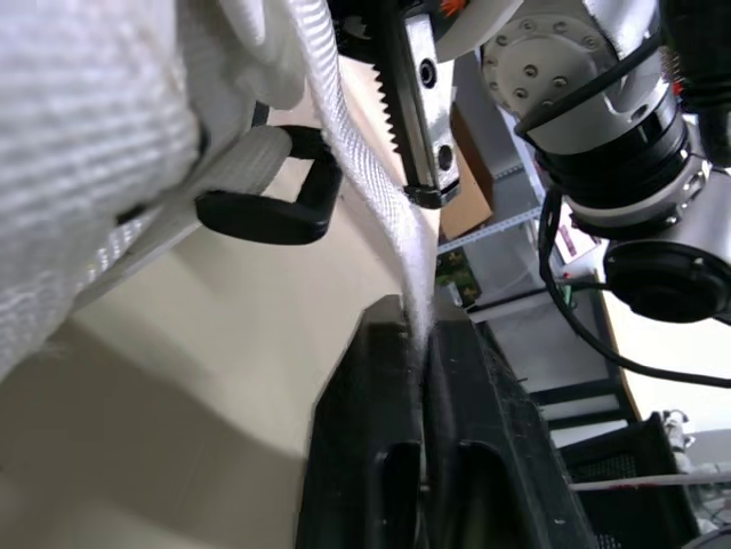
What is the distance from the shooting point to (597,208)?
21.5cm

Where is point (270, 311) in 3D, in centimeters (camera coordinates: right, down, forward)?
(-3.2, 1.2, 15.1)

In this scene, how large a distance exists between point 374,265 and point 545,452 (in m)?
0.18

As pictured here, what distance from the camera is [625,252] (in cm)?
22.0

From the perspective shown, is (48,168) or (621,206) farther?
(621,206)

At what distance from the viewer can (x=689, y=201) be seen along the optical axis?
20.9 cm

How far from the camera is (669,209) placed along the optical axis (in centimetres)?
20.5

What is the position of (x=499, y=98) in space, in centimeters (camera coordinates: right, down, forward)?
(6.1, -8.0, 20.3)

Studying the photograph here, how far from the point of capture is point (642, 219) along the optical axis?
20.9cm

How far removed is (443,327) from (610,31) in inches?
5.80

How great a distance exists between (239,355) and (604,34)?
16.7cm

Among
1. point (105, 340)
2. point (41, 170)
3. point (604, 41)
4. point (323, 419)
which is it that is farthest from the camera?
point (604, 41)

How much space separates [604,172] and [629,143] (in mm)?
16

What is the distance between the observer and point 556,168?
21.4cm

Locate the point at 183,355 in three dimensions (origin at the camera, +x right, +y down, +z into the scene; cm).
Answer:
(-4.8, 2.1, 11.8)

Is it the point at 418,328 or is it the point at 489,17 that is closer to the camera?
the point at 418,328

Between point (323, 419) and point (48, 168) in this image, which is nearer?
point (48, 168)

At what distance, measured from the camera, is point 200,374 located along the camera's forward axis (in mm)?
120

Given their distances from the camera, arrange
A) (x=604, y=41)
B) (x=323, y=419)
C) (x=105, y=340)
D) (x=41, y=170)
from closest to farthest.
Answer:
(x=41, y=170) → (x=323, y=419) → (x=105, y=340) → (x=604, y=41)

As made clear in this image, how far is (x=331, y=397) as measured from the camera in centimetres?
6.6

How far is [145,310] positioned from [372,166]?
0.225 ft

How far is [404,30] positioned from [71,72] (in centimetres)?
7.1

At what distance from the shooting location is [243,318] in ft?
0.46
